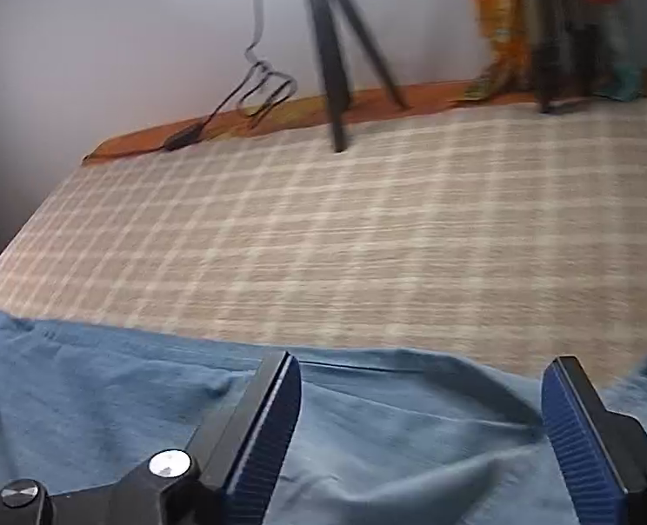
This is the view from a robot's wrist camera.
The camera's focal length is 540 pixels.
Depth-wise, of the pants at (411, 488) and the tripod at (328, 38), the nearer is the pants.
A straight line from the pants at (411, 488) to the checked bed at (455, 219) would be 8.8 in long.
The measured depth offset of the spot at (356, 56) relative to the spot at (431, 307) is 7.0 in.
